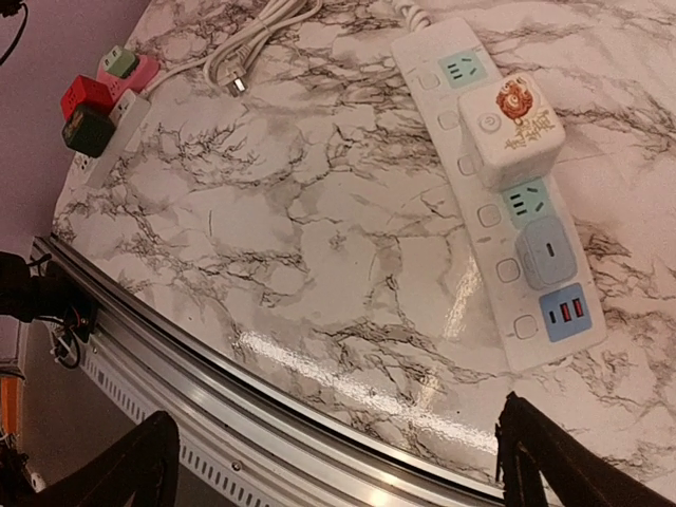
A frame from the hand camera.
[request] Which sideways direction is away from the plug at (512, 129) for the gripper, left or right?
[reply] Left
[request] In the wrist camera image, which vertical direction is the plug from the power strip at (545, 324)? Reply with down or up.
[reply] Up
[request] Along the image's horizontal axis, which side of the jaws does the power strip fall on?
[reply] Right
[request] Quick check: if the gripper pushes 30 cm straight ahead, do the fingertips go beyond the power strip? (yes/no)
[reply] Yes
